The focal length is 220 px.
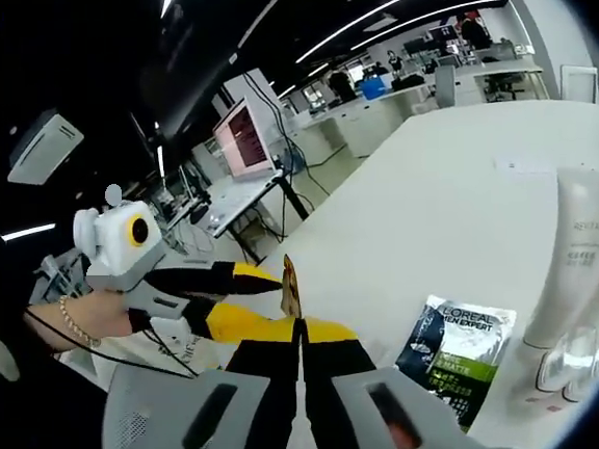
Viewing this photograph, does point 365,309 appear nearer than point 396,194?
Yes

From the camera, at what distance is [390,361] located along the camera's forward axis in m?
0.195

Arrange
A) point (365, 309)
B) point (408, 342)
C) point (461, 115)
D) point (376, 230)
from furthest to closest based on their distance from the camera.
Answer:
point (461, 115)
point (376, 230)
point (365, 309)
point (408, 342)

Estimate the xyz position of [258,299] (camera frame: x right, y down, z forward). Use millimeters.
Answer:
(-83, 152, 421)

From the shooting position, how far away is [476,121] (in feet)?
1.642

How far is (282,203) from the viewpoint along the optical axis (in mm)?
2080

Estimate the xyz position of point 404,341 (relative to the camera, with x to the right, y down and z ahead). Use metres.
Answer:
(0.119, 0.134, 0.205)

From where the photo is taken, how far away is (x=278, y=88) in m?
4.422

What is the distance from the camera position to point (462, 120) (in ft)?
1.864

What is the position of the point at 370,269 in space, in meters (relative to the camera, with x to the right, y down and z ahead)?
(0.112, 0.072, 0.330)

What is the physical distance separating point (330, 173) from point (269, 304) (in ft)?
9.584

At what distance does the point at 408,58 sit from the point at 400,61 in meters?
0.225

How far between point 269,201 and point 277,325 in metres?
1.975

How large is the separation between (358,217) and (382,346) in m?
0.302

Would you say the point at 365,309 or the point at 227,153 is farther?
the point at 227,153

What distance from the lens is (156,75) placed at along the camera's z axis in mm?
534

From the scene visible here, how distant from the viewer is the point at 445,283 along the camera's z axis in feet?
0.755

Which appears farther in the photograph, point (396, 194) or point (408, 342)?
point (396, 194)

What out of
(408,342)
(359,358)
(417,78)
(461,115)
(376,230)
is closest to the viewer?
(359,358)

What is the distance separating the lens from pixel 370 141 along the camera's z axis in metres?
2.626

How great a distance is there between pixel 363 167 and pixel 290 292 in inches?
24.75

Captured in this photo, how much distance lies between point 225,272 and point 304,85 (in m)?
5.436

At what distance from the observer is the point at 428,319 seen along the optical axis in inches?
8.05
